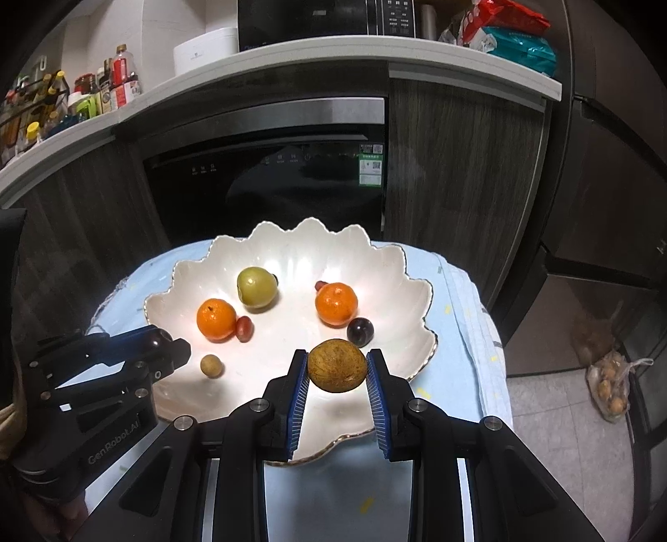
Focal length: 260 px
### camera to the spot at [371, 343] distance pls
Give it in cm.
24.5cm

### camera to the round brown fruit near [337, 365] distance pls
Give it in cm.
10.5cm

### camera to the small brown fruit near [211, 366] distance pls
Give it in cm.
21.5cm

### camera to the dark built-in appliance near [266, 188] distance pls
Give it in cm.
49.8cm

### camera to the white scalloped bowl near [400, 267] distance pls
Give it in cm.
25.5cm

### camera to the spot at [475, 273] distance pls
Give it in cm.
56.7cm

